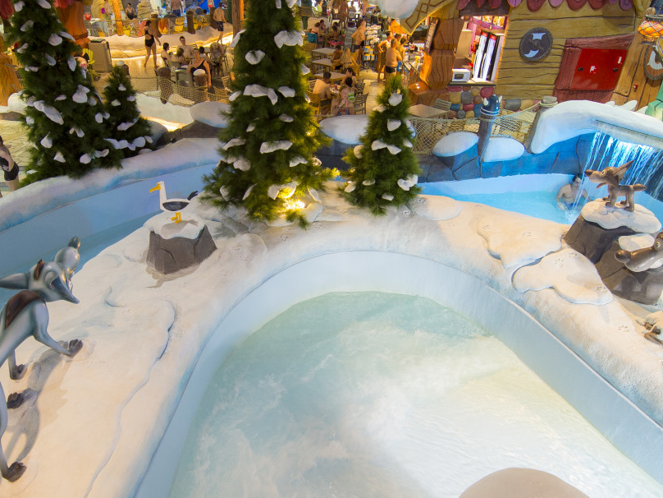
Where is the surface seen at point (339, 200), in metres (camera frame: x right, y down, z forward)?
(0.08, -0.73, 6.92)

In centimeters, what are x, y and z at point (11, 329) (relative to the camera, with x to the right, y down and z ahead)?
(-231, 57, 302)

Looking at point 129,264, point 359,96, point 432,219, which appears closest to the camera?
point 129,264

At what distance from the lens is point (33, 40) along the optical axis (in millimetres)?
5838

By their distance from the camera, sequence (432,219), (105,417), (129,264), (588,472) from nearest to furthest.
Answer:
1. (105,417)
2. (588,472)
3. (129,264)
4. (432,219)

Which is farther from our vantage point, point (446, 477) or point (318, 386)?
point (318, 386)

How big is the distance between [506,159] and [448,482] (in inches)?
259

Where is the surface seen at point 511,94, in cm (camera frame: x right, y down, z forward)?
(401, -350, 1060)

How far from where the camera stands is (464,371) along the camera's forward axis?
5.21m

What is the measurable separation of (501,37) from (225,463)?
13047mm

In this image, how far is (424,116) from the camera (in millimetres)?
9735

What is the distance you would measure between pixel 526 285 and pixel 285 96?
3591mm

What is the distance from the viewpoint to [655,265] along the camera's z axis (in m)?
5.11

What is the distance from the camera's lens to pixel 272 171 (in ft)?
18.7

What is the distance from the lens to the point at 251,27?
196 inches

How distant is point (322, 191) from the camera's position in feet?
23.6

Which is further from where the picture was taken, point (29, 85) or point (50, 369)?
point (29, 85)

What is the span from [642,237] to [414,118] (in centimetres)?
442

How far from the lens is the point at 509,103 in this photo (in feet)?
33.5

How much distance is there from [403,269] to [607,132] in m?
4.55

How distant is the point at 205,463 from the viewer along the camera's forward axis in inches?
160

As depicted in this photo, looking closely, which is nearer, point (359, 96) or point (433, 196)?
point (433, 196)

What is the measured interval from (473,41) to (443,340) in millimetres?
12007
